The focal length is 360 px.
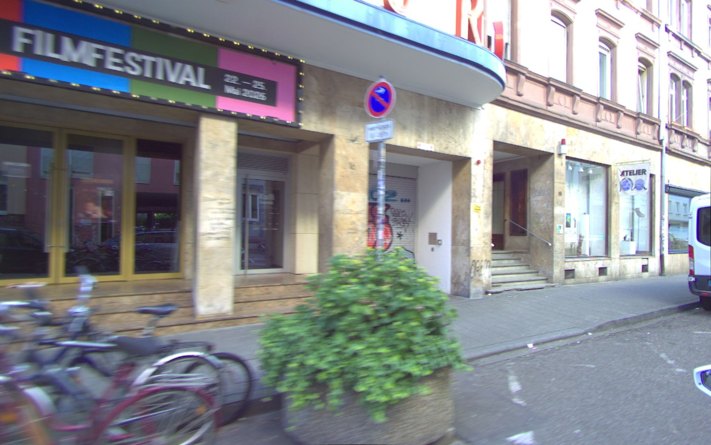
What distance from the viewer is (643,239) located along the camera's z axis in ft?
41.9

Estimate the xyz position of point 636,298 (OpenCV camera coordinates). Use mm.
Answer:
(6256, 1580, 8192)

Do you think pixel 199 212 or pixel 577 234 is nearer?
pixel 199 212

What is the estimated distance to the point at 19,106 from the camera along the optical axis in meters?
5.46

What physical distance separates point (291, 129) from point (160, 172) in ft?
14.8

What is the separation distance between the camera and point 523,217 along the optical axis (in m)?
10.5

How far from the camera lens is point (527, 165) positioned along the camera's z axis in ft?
33.8

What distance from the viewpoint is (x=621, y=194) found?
1325cm

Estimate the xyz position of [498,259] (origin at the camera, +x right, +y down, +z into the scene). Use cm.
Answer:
(390, 92, 1012)

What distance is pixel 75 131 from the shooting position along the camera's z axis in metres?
6.03

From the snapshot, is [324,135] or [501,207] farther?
[501,207]

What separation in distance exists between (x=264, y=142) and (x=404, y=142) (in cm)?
280

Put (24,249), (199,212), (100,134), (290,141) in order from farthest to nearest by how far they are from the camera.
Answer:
(24,249) → (290,141) → (100,134) → (199,212)

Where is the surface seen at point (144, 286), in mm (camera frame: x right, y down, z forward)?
(-3828, 1049, 6545)

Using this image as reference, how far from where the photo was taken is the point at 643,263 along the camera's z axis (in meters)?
12.5

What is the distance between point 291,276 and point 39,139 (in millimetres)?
11926

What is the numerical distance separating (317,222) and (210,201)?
6.31 ft

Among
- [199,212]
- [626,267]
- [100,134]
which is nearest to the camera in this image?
[199,212]

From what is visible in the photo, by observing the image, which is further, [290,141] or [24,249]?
[24,249]

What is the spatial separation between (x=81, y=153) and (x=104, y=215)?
13458mm

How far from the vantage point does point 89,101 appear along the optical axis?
4936 millimetres

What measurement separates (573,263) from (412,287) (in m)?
4.85

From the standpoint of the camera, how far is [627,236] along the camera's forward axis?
13.5 metres
